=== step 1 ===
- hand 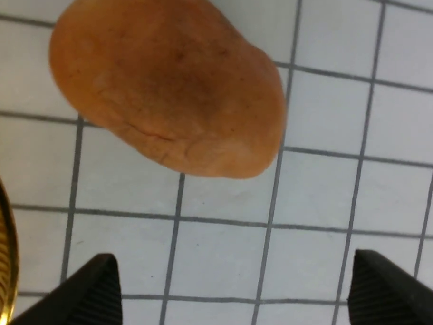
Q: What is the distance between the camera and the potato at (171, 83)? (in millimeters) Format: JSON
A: {"estimate_mm": 143}
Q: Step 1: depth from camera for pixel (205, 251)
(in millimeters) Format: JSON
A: {"estimate_mm": 209}
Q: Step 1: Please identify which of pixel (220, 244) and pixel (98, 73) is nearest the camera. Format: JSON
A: {"estimate": "pixel (98, 73)"}
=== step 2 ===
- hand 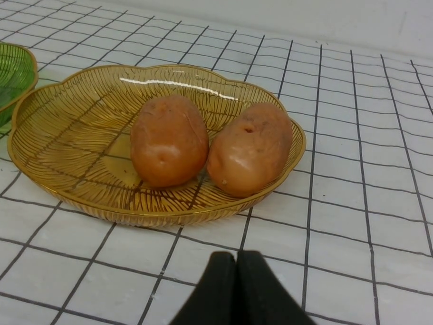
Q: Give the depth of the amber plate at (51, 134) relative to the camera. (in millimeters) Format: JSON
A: {"estimate_mm": 397}
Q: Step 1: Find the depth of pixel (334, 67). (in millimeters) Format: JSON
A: {"estimate_mm": 214}
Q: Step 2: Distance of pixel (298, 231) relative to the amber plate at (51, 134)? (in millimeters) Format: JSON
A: {"estimate_mm": 236}
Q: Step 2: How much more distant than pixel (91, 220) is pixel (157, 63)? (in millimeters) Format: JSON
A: {"estimate_mm": 257}
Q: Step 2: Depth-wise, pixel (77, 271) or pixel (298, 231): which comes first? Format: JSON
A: {"estimate": "pixel (77, 271)"}
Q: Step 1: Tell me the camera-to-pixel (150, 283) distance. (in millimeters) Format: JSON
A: {"estimate_mm": 204}
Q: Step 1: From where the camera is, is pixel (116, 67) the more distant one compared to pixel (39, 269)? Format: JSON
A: {"estimate": false}
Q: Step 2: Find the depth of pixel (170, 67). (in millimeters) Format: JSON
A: {"estimate_mm": 476}
